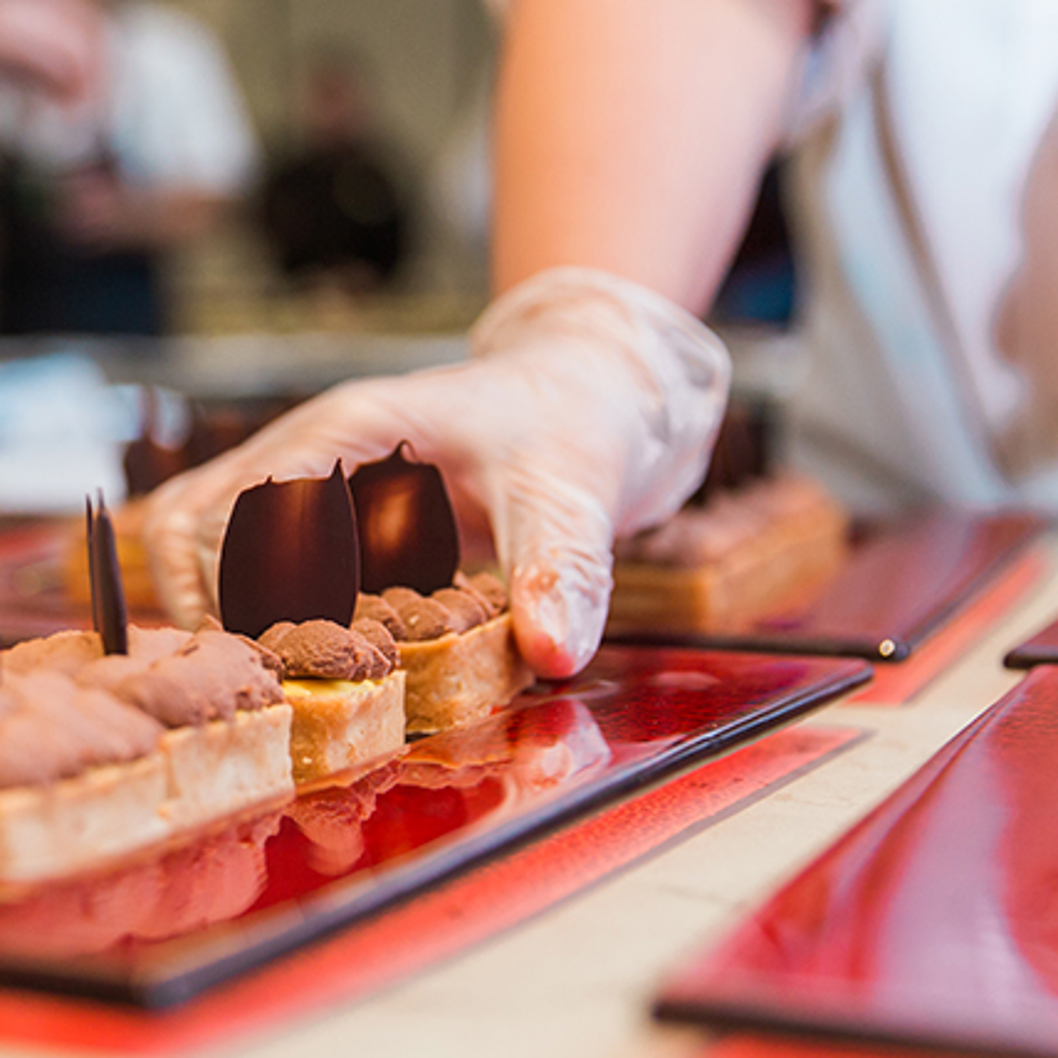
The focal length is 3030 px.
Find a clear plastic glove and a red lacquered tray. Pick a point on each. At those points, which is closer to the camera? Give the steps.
Clear plastic glove: at (503, 448), depth ≈ 83.9 cm
Red lacquered tray: at (883, 589), depth ≈ 92.8 cm
Compare the depths: 83.9 < 92.8
Closer to the camera: clear plastic glove
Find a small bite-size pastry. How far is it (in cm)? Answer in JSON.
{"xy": [40, 757], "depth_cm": 63.1}
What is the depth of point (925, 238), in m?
1.135
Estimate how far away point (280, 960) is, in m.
0.599
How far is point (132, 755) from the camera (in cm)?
64.6
